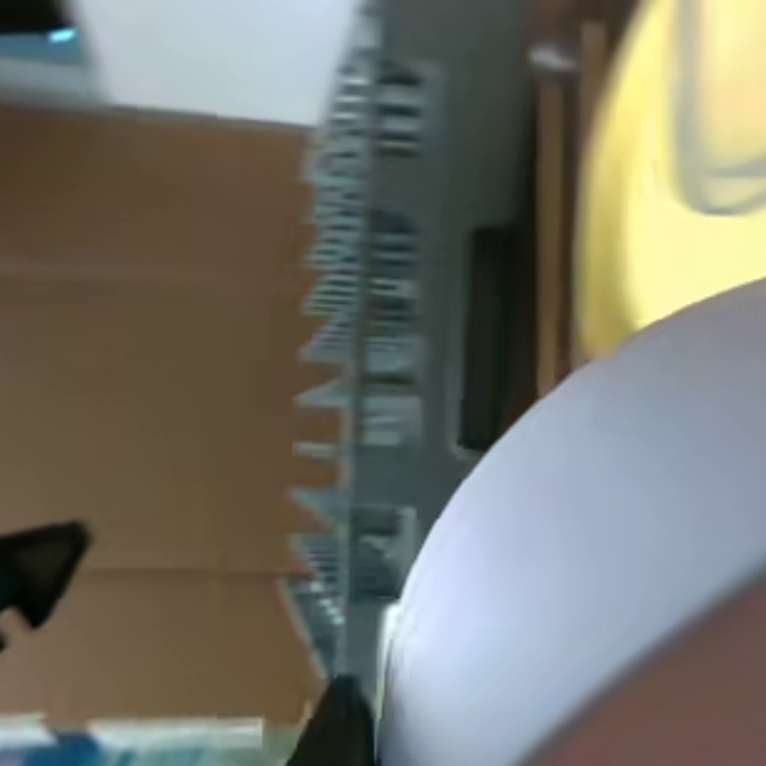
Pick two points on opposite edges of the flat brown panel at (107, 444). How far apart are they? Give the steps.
Physical span ≈ 78.8 cm
Edges: (85, 719), (134, 110)
Apparent span = √((134 − 85)² + (719 − 110)²) = 611 px
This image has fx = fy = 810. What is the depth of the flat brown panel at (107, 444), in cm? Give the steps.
Distance from the camera = focal length × physical span / apparent span = 810 × 78.8 / 611 = 104.5 cm
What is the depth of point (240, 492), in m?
1.07
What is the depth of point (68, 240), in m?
1.02
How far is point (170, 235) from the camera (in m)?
1.05
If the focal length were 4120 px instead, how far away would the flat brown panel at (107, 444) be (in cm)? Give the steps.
Distance from the camera = focal length × physical span / apparent span = 4120 × 78.8 / 611 = 531.4 cm
